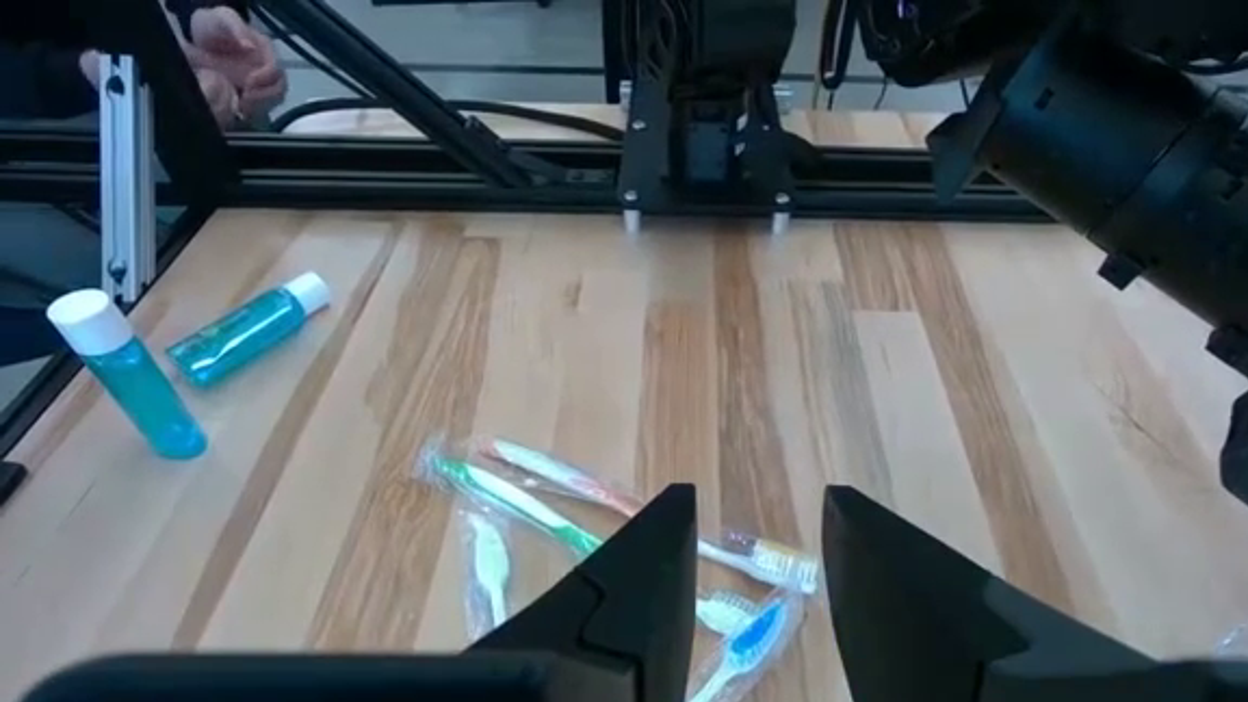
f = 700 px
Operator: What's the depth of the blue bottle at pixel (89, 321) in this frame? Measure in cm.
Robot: 29.8 centimetres
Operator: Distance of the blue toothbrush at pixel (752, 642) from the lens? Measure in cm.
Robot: 29.6 centimetres
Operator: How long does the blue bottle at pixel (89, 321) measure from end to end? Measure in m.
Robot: 0.093 metres
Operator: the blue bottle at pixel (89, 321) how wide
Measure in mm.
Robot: 24 millimetres
